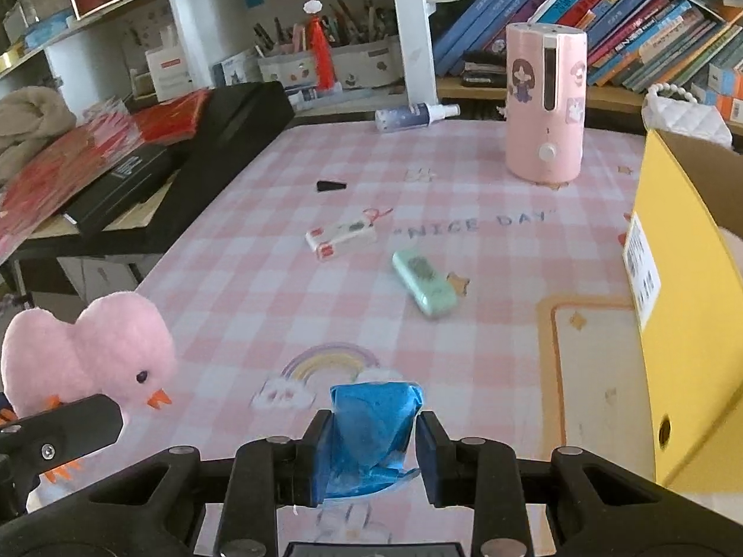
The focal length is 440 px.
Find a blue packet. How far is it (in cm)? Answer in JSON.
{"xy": [374, 433], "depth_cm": 13.0}
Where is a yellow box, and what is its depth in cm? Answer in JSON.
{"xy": [709, 350], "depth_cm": 15.9}
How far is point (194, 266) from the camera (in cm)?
40.3
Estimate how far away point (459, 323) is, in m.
0.305
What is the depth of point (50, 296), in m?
1.598
